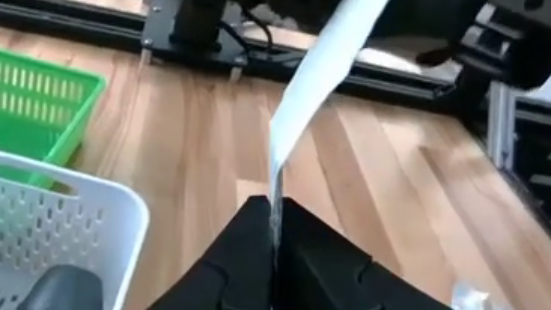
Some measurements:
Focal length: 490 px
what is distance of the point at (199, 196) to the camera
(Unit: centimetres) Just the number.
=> 40.1
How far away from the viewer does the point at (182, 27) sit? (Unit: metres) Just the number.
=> 0.565
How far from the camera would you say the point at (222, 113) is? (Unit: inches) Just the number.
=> 20.3
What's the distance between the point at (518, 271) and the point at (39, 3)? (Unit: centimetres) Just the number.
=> 58.2
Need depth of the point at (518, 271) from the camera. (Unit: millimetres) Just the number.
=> 448
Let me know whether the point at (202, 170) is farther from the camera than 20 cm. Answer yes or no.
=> Yes.
